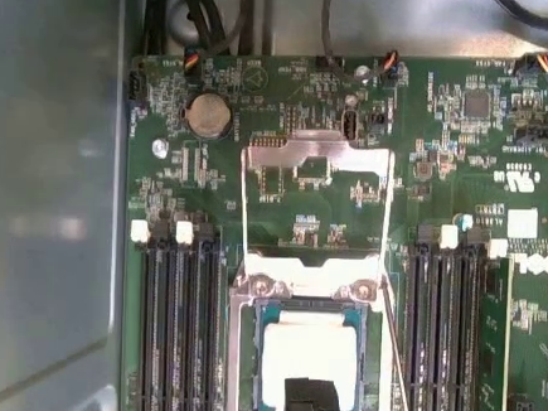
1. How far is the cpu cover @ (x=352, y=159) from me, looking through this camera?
It's 229 mm away.
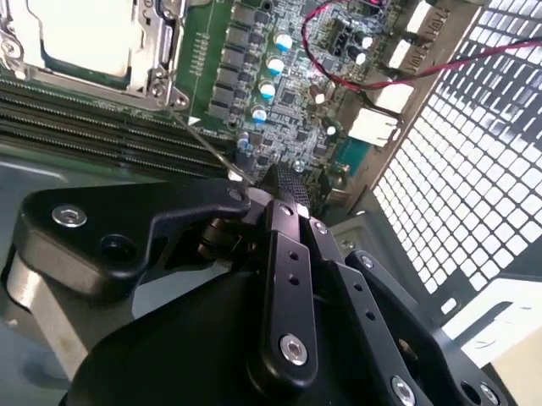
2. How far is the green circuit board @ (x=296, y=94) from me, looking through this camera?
It's 193 mm away.
